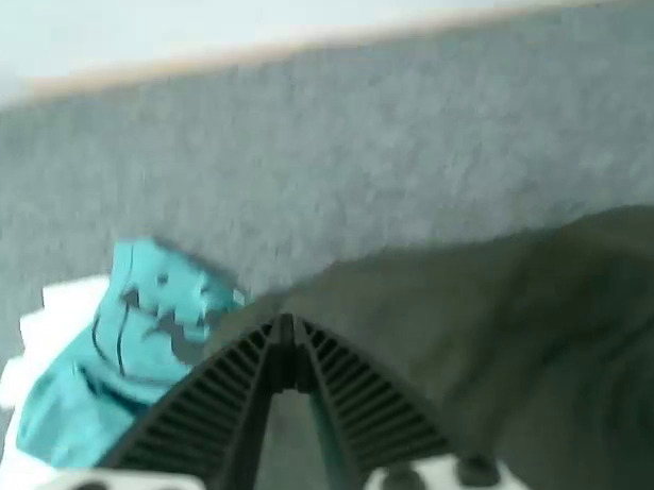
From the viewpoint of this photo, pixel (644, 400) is 280 millimeters away.
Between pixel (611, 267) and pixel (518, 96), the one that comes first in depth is pixel (611, 267).
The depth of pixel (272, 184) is 416 millimeters.
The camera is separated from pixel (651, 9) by 398 millimeters.
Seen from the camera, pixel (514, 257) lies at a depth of 338 millimeters.
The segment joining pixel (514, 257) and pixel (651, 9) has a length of 254 millimeters.
